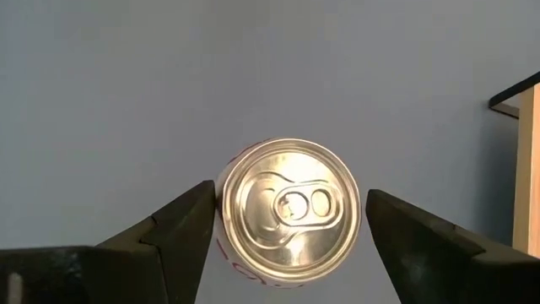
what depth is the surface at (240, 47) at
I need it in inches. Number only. 10.2
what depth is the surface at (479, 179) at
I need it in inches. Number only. 9.8
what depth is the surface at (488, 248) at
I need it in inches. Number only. 2.4
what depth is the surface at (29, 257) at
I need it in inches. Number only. 1.4
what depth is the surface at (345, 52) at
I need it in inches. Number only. 10.6
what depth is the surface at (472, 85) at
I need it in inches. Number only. 10.8
